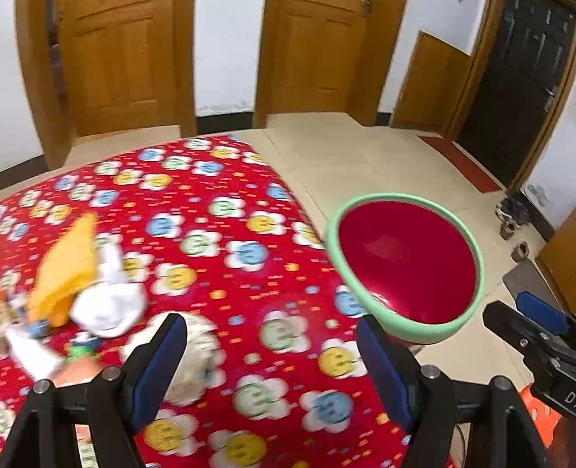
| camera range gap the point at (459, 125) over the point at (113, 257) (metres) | 1.90 |
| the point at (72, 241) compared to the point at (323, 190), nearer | point at (72, 241) |
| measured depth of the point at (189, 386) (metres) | 0.15 |
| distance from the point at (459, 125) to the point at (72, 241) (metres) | 2.88 |
